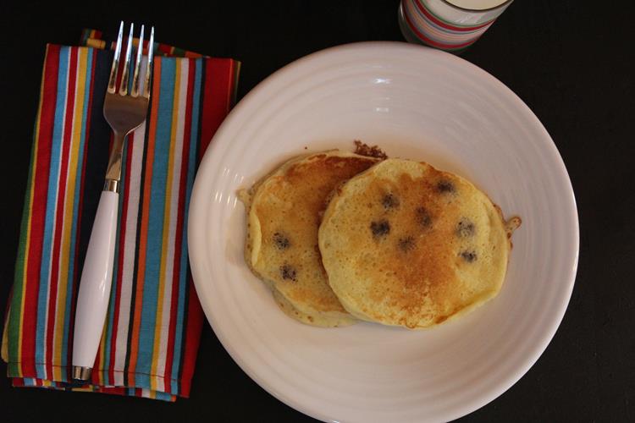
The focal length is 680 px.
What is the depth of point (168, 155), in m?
0.411
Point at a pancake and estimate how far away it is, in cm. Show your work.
Location: (412, 245)
Edge pixels: (319, 237), (507, 252)
Span in pixels = √((507 - 319)² + (252 - 237)²) = 189 px
Physical span ≈ 10.7 cm
Depth = focal length · physical span / span in pixels = 680 · 10.7 / 189 = 38.5 cm
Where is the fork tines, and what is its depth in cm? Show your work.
Location: (128, 64)
Edge pixels: (127, 94), (134, 24)
Span in pixels = √((134 - 127)² + (94 - 24)²) = 70 px
Physical span ≈ 4.2 cm
Depth = focal length · physical span / span in pixels = 680 · 4.2 / 70 = 40.8 cm
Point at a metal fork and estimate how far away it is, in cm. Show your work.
Location: (108, 201)
Edge pixels: (78, 379), (141, 26)
Span in pixels = √((141 - 78)² + (379 - 26)²) = 359 px
Physical span ≈ 20.8 cm
Depth = focal length · physical span / span in pixels = 680 · 20.8 / 359 = 39.4 cm
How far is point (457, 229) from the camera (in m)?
0.385
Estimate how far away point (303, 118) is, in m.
0.400
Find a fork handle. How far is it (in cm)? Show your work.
Location: (95, 287)
Edge pixels: (80, 378), (110, 190)
Span in pixels = √((110 - 80)² + (378 - 190)²) = 190 px
Physical span ≈ 11.0 cm
Depth = focal length · physical span / span in pixels = 680 · 11.0 / 190 = 39.4 cm
